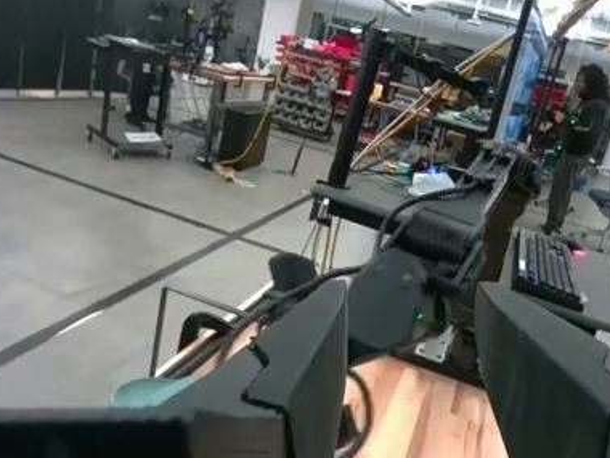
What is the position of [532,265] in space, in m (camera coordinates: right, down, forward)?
(0.571, 0.093, 1.249)

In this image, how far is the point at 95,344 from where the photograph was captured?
87.34 inches

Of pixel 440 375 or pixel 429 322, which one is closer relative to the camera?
pixel 429 322

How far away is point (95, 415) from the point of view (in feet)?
0.12

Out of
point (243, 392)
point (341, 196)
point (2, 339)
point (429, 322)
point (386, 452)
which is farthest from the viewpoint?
point (2, 339)

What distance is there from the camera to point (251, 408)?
0.194ft

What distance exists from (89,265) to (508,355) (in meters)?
2.92

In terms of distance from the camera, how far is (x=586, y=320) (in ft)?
3.54

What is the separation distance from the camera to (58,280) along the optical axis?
2.61 metres

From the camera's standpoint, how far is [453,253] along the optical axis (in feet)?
1.37

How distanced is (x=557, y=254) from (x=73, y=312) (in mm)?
1989

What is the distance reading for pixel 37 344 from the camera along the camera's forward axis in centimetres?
215.4

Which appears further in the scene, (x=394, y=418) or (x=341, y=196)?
(x=341, y=196)

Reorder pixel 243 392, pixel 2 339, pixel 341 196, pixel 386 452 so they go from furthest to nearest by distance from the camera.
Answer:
1. pixel 2 339
2. pixel 341 196
3. pixel 386 452
4. pixel 243 392

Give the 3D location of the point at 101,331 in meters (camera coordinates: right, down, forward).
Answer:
(-0.840, 0.428, 2.301)

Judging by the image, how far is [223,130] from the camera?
484.2cm

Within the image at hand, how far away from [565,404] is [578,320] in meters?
1.18

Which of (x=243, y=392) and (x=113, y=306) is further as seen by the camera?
(x=113, y=306)

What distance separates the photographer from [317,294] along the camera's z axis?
98 mm

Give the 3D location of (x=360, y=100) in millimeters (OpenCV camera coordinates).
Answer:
(136, -310, 1238)

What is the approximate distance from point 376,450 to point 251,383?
0.71 m

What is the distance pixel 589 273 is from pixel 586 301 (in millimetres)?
234

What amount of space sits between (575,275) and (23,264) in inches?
97.05
